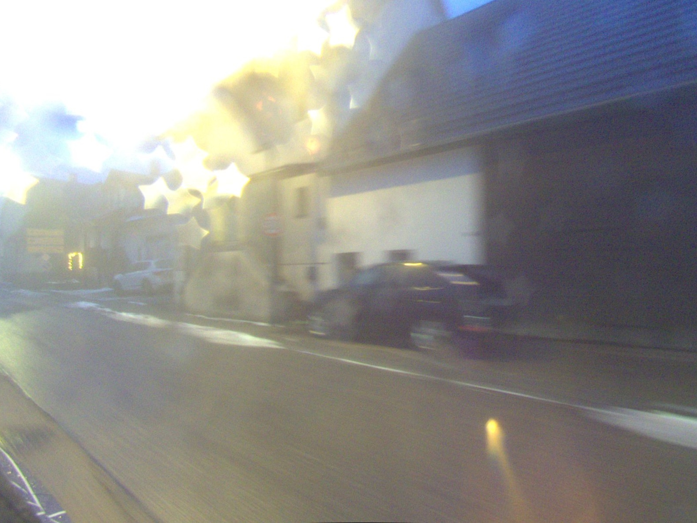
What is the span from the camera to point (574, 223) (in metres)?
7.38

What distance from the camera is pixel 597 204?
23.4 ft

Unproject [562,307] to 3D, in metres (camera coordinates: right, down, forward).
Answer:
(3.78, 0.80, 7.52)

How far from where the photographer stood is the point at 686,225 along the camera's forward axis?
6351 millimetres

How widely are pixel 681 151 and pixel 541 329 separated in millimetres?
3502

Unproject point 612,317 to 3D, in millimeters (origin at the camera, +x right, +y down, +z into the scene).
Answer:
(4347, 893, 6992)

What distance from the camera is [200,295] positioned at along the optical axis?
13.2m

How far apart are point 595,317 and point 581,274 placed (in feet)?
2.40

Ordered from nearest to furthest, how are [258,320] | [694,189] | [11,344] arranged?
[694,189] → [11,344] → [258,320]

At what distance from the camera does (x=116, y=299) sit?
1816 centimetres

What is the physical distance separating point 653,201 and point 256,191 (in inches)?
331

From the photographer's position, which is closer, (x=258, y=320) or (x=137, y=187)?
(x=258, y=320)

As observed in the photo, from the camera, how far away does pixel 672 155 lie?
6457mm

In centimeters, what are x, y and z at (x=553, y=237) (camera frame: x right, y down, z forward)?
(367, -41, 764)

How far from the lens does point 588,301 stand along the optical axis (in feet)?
23.8

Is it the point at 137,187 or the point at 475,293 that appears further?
the point at 137,187

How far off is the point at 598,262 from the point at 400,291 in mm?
3390

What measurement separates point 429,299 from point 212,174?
36.5 ft

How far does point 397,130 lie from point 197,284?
12546mm

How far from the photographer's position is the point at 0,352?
7.76 metres

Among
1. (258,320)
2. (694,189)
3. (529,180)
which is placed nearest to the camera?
(694,189)

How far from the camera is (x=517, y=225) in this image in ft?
26.5

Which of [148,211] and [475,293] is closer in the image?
[475,293]
